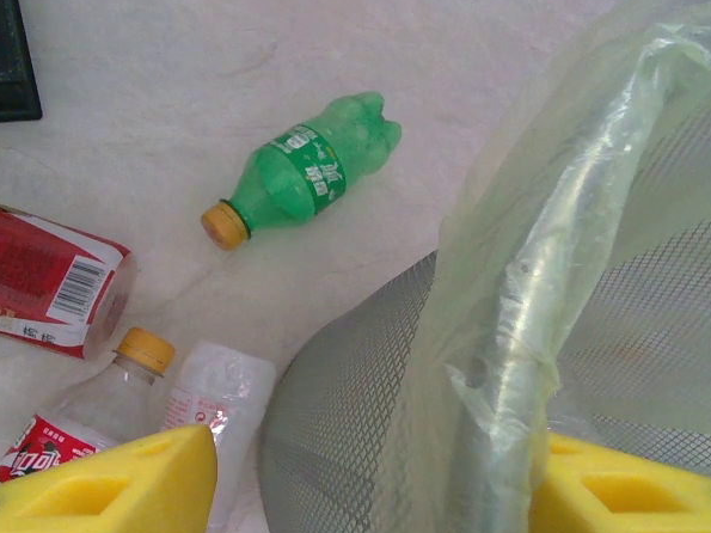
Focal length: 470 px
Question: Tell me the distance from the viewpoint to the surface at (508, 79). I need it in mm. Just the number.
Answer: 487

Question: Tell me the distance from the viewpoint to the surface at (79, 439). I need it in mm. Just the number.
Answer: 225

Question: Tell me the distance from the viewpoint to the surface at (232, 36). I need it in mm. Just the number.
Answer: 384

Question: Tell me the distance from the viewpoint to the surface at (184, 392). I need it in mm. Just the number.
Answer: 261

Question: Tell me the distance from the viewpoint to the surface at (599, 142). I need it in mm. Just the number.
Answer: 74

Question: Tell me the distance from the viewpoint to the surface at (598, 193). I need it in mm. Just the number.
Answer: 72

